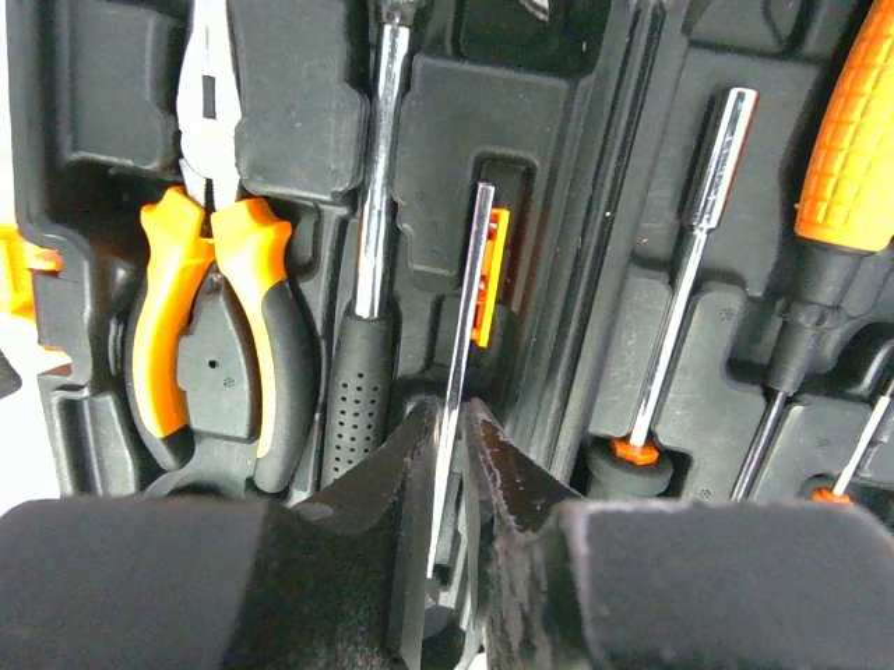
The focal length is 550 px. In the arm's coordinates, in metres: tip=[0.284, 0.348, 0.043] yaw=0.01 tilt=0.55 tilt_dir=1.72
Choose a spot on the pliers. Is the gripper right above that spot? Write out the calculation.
Pliers: pixel (246, 243)
Going straight down, the gripper lands at: (456, 379)
Error right in the picture ≈ -0.055 m
Error up in the picture ≈ 0.045 m
Picture right, in the arm's axes = (cos(yaw), sin(yaw)) = (cos(0.01), sin(0.01)) = (1.000, 0.010)
Picture up, in the arm's axes = (-sin(yaw), cos(yaw)) = (-0.010, 1.000)
Move = error right * picture right + error up * picture up = -0.055 * (1.000, 0.010) + 0.045 * (-0.010, 1.000) = (-0.055, 0.044) m
Goal = tip + move = (0.284, 0.348) + (-0.055, 0.044) = (0.229, 0.392) m
Distance to move = sqrt((-0.055)^2 + 0.044^2) = 0.070 m
Lined up (within 0.02 m)? 0.070 >= 0.02, so no
